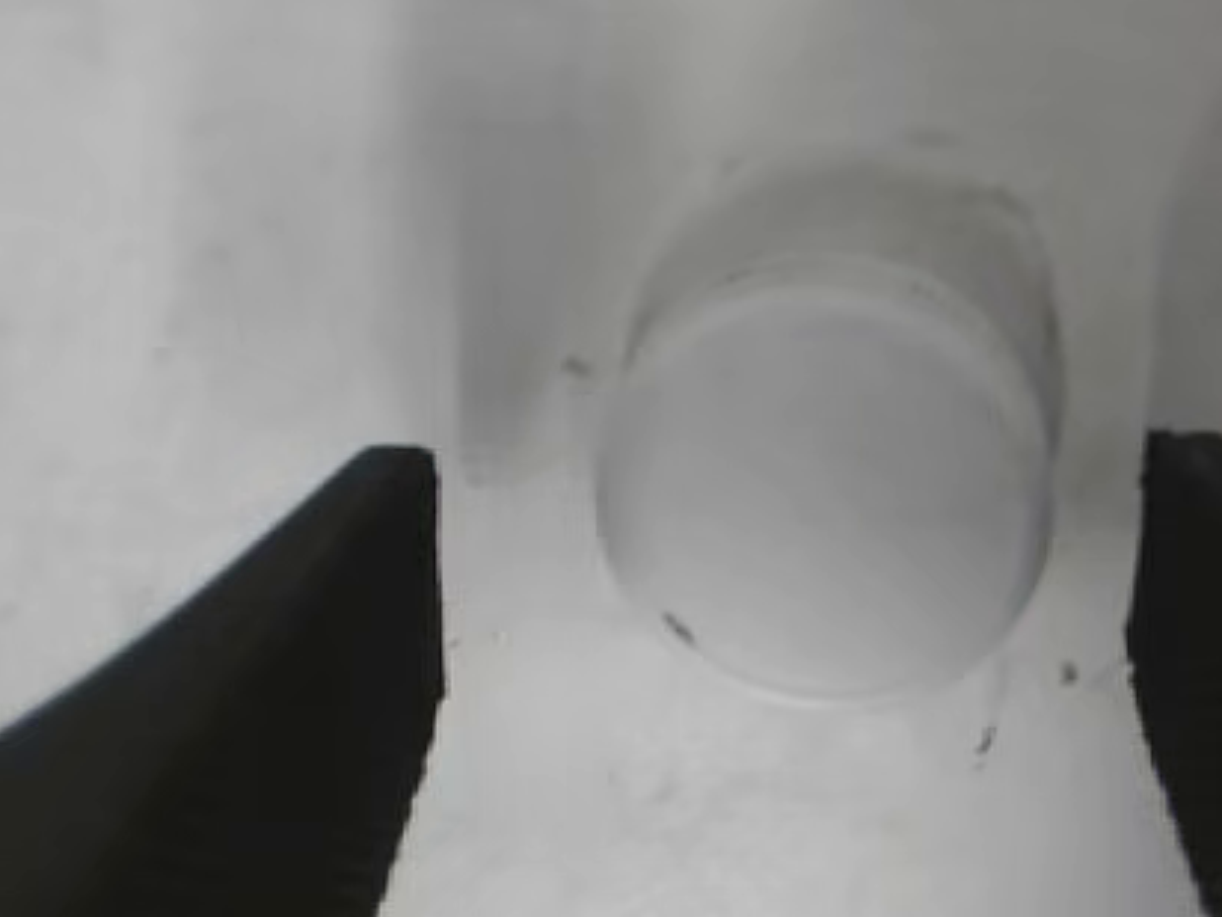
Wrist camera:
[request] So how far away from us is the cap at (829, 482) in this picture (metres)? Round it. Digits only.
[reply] 0.12
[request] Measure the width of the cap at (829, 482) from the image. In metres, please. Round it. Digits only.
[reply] 0.04
